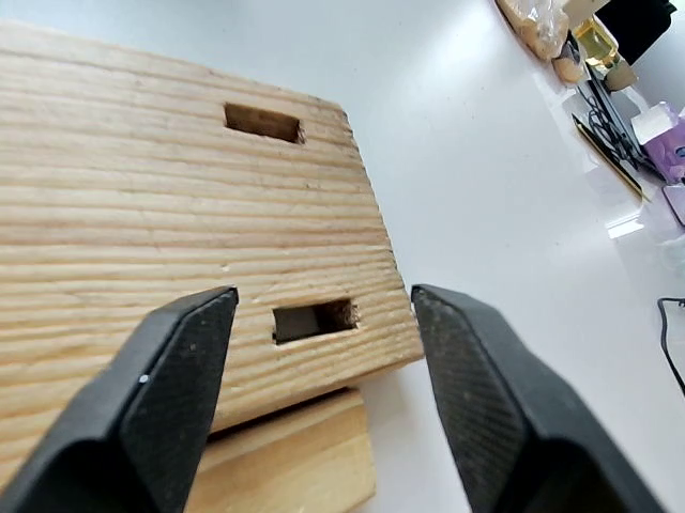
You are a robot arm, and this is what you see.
Q: I'd like the distance from the camera to the board at pixel 162,215.
A: About 10.5 centimetres.
Q: What distance separates the surface at 211,184 from the board at pixel 162,215?
A: It comes to 2.1 centimetres.
Q: depth from camera for the surface at 55,117
A: It's about 9.9 centimetres away.
